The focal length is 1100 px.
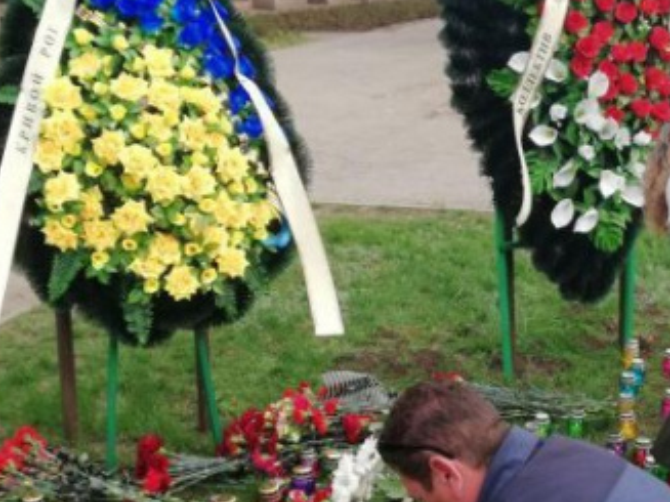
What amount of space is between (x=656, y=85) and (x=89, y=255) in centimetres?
246

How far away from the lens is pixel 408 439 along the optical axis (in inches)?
81.2

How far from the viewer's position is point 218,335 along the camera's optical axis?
6067 mm

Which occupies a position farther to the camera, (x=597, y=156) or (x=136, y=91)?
(x=597, y=156)

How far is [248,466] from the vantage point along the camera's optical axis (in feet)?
13.8

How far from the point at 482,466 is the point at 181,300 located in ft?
7.73

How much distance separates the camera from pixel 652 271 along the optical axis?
6.76 meters

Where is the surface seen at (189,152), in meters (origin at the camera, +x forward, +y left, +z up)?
(4.03, 0.51, 0.35)

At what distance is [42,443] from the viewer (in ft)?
13.9

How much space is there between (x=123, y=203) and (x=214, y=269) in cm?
41

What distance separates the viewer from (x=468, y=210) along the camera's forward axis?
8.79 m

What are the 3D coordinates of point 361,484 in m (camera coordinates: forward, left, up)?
(3.65, -0.09, -0.77)

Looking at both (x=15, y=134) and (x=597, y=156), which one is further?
(x=597, y=156)

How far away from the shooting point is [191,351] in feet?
18.9

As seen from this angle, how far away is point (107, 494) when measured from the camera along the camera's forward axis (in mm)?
3911

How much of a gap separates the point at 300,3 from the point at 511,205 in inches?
1203

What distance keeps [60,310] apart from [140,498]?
2.79 ft

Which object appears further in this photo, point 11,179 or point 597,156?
point 597,156

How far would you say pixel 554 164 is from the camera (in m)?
4.68

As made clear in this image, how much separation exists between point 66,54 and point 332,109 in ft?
37.8

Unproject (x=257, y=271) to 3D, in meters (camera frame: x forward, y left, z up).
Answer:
(4.35, 0.30, -0.08)
